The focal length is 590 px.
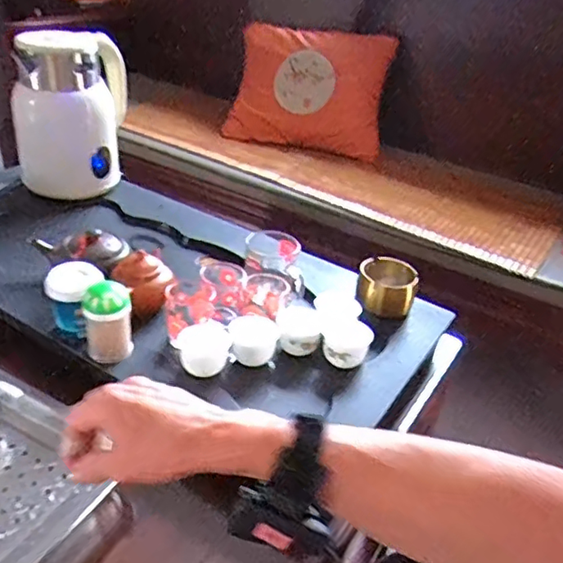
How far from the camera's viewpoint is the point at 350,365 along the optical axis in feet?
2.24

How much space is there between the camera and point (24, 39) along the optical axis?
2.868ft

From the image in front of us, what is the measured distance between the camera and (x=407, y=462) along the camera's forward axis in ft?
1.26

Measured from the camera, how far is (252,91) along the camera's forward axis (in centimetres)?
178.7

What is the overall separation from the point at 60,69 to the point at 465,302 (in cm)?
103.9

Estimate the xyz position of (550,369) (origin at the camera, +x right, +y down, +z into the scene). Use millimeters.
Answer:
(666, 218, 1457)

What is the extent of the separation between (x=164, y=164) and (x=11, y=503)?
1.23 m

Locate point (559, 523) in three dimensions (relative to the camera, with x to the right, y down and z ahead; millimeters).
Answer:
(163, 142, 344)

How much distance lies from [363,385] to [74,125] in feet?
2.00

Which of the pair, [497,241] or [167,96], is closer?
[497,241]

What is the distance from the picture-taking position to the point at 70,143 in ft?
3.06

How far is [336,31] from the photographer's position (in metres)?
1.64

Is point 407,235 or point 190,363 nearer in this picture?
point 190,363

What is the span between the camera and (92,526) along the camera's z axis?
0.56 metres

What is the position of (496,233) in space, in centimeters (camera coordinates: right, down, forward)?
(51.6, -11.5, 141.0)

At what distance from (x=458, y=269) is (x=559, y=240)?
255 millimetres

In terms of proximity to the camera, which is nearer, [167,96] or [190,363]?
[190,363]

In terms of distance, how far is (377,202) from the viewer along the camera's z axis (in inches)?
58.01

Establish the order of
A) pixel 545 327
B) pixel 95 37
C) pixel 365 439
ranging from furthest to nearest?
pixel 545 327 > pixel 95 37 > pixel 365 439

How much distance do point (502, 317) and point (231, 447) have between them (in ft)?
3.87

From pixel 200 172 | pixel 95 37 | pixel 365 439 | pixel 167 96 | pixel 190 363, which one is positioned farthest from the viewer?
pixel 167 96

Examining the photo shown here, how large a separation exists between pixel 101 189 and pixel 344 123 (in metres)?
0.92

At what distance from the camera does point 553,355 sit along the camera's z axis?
142.4 cm
